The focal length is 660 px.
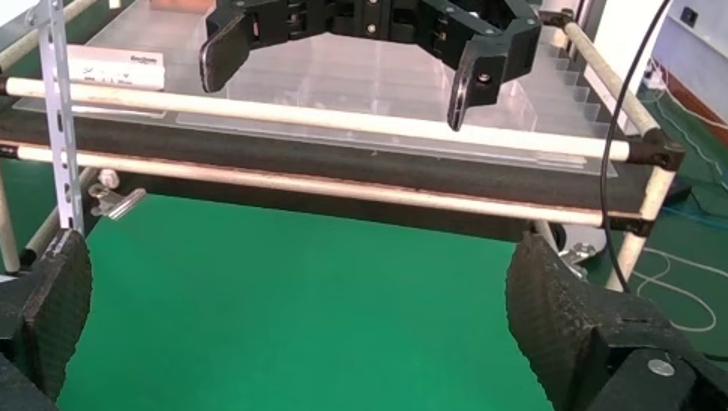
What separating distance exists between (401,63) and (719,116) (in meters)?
2.15

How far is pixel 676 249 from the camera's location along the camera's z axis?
2.24 metres

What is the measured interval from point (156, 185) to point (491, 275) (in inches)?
21.87

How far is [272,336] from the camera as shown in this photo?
2.097 feet

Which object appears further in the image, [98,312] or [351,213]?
[351,213]

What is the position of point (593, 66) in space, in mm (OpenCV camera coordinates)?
(404, -249, 1247)

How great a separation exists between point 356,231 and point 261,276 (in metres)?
0.15

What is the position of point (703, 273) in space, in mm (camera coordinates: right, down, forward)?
(1016, 210, 2145)

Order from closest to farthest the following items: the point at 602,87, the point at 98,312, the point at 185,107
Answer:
the point at 98,312, the point at 185,107, the point at 602,87

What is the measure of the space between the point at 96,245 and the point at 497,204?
0.57 m

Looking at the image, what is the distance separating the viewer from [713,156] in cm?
282.7

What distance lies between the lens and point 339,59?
4.173 feet

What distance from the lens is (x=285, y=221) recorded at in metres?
0.80

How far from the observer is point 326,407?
57.9 cm

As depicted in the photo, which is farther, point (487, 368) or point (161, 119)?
point (161, 119)

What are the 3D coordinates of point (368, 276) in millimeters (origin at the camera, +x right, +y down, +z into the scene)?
(2, 80, 737)

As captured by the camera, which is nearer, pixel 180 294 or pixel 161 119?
pixel 180 294

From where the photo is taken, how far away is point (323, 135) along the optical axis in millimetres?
1036

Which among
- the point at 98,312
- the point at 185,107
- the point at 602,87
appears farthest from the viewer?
the point at 602,87

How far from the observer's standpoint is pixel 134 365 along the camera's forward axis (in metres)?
0.58

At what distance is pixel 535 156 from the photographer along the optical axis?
105.3 cm

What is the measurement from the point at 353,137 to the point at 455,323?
1.403 ft

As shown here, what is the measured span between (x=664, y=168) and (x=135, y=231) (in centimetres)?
71.8
